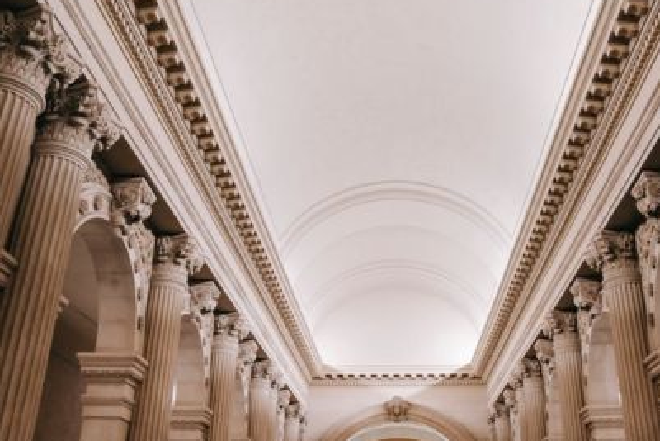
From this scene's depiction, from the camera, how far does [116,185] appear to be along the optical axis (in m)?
9.52

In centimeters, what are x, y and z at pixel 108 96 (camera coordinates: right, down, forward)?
(-242, -135, 817)

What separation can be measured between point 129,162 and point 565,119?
6004 millimetres

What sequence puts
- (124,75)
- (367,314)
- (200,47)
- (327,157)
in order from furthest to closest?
(367,314), (327,157), (200,47), (124,75)

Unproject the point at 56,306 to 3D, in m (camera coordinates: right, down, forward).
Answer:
(-2.49, 0.78, 6.91)

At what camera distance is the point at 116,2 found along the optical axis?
8.00 metres

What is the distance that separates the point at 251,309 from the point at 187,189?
16.2 ft

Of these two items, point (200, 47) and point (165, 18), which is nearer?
point (165, 18)

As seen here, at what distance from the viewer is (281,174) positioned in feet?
53.0

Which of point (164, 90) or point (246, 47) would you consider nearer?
point (164, 90)

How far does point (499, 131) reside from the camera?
1479 centimetres

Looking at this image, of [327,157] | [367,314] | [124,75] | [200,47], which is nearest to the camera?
[124,75]

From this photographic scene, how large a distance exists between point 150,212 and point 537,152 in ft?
24.9

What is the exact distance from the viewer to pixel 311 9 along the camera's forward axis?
485 inches

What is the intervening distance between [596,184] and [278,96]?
6.13 meters

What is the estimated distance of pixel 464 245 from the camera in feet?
68.3

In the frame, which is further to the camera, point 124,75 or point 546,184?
point 546,184

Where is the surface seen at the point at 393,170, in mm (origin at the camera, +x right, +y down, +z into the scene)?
(1568, -1221, 18206)

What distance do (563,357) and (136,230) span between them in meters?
8.05

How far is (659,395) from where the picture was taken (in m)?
9.47

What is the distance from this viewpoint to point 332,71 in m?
14.1

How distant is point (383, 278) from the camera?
25.0 metres

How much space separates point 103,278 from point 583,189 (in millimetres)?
7104
